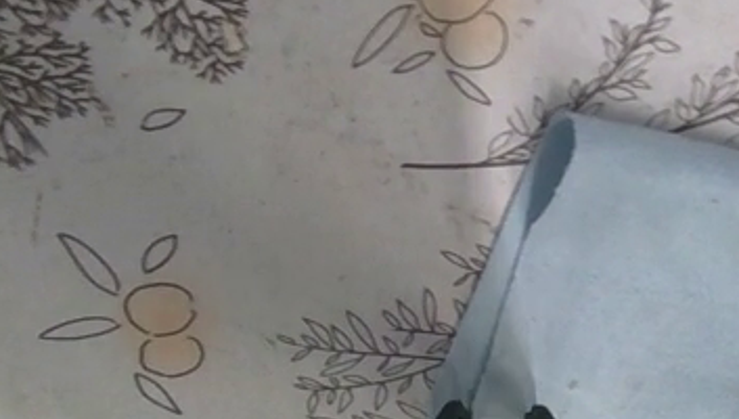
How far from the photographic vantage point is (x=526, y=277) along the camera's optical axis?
0.137m

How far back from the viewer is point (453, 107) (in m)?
0.125

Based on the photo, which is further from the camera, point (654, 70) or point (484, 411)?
point (484, 411)

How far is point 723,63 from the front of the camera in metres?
0.125

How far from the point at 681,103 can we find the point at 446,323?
0.048 metres

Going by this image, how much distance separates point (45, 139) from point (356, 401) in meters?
0.059

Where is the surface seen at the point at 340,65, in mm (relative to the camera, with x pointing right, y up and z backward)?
(-3, 18, -121)

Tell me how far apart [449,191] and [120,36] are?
0.047 metres

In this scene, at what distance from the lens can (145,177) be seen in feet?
0.410

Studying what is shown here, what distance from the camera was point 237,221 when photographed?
129mm

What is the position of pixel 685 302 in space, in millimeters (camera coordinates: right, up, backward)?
(51, -15, -139)

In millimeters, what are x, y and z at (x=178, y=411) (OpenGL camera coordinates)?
(-29, -31, -141)

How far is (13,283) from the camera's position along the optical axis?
129 mm

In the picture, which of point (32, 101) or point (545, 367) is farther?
point (545, 367)

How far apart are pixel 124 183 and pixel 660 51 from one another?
74 millimetres

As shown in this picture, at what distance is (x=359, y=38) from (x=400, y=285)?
0.123 feet

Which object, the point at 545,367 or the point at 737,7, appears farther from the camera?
the point at 545,367

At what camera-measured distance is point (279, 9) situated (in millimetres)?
117

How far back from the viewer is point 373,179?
0.420 ft

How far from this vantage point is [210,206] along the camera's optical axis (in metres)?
0.127

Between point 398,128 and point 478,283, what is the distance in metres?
0.028
